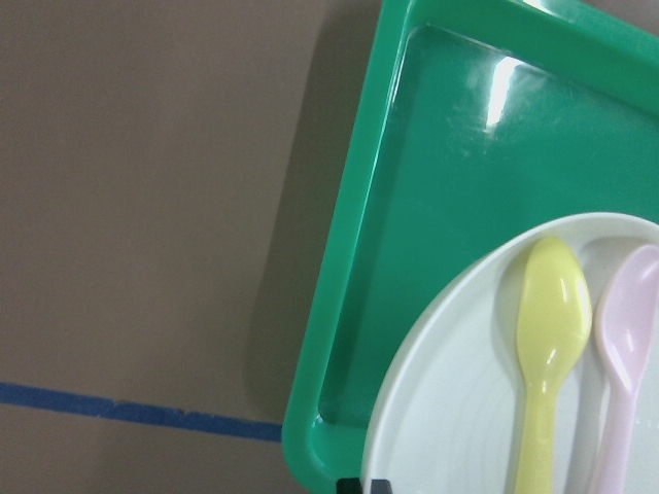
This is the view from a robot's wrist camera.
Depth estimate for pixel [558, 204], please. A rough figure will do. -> 0.28 m
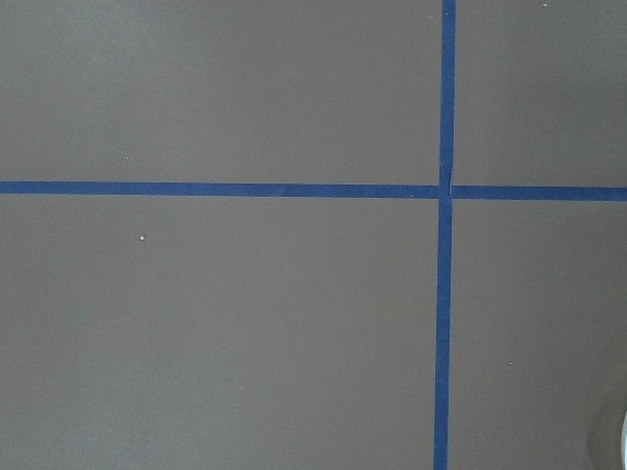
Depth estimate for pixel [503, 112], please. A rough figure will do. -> 0.35 m
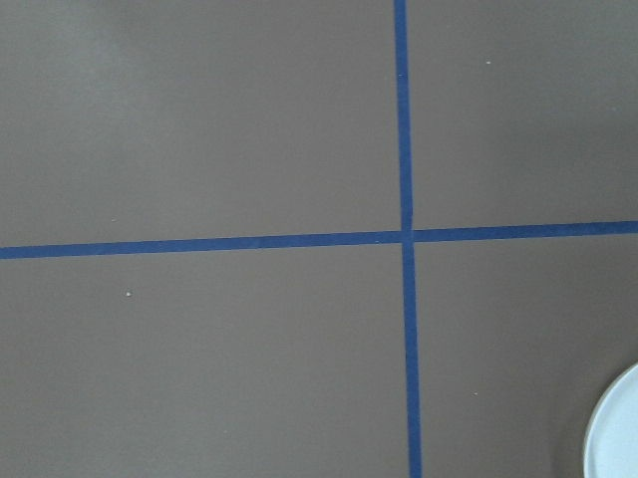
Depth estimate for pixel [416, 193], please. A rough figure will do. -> 0.37 m
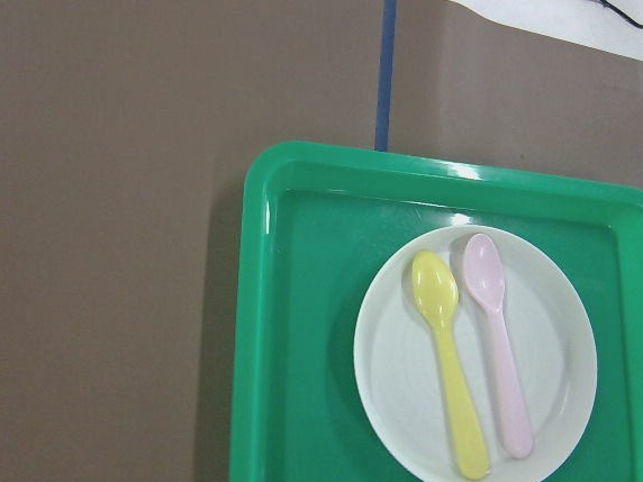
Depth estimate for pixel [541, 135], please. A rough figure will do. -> 0.44 m
